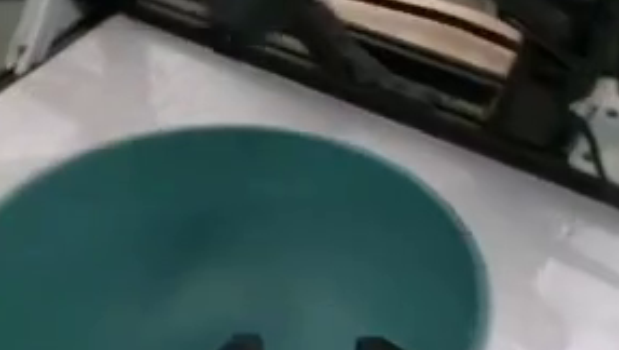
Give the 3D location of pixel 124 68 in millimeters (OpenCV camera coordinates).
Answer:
(-171, -98, 642)

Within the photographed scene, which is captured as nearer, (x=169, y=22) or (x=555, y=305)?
(x=555, y=305)

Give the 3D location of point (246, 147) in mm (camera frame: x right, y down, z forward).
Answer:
(-24, -10, 262)

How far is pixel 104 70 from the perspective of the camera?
635 mm

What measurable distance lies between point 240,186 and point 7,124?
0.374 m

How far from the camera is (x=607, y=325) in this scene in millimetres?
479

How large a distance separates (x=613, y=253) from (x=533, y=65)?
154mm

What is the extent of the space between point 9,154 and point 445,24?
0.377 metres

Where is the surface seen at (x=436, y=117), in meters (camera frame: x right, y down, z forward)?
(0.096, -0.043, 0.558)

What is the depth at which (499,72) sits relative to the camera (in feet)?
1.874

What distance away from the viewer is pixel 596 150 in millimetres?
509

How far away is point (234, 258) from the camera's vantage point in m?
0.265

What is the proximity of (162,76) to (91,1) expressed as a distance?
100 millimetres

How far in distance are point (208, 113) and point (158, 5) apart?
14.7cm

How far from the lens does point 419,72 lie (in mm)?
583

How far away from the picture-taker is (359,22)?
62.3cm

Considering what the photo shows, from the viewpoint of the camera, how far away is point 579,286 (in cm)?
49.9

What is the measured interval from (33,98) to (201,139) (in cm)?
38.7

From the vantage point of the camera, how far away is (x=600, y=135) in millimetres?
510
